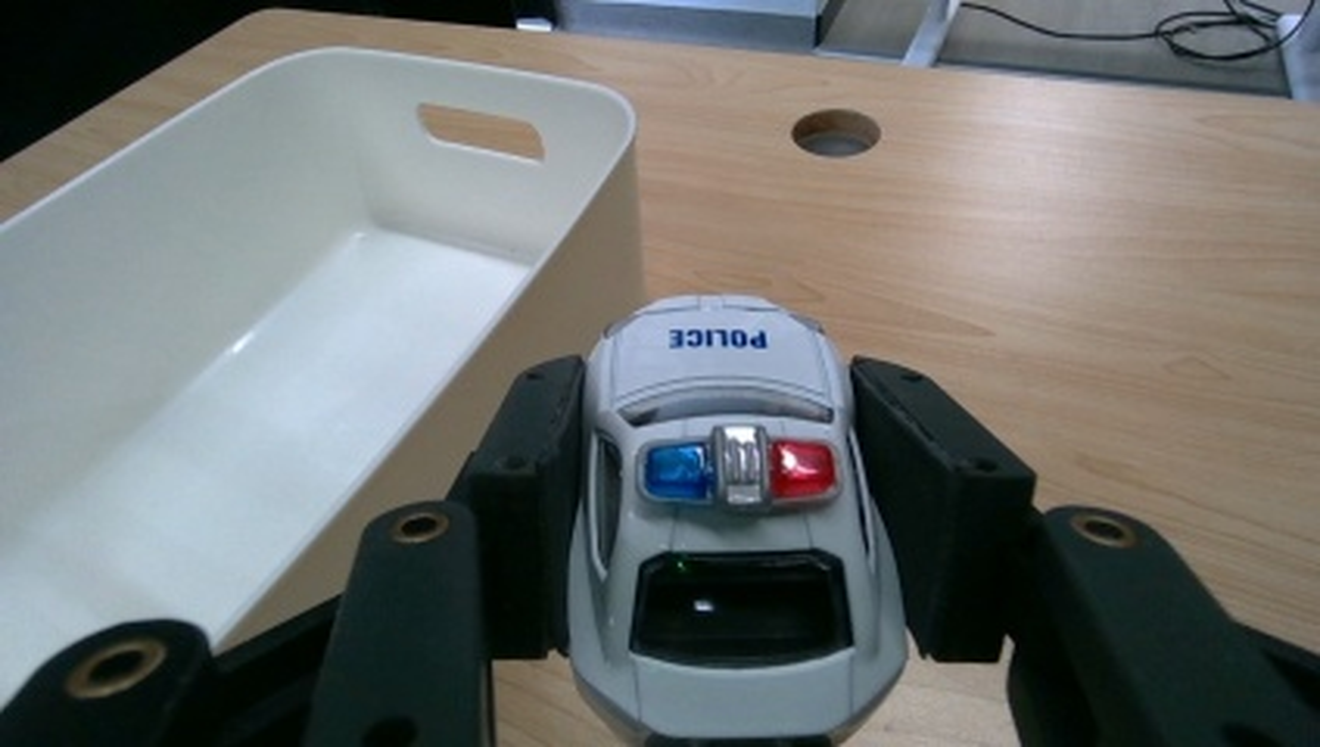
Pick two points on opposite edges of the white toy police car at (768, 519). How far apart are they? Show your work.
True span ≈ 3.7 cm
Opposite edges: (577, 519), (879, 519)
Apparent span = 879 − 577 = 302 px
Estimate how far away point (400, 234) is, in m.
0.365
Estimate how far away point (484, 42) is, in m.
0.515
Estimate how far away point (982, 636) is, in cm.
7.7
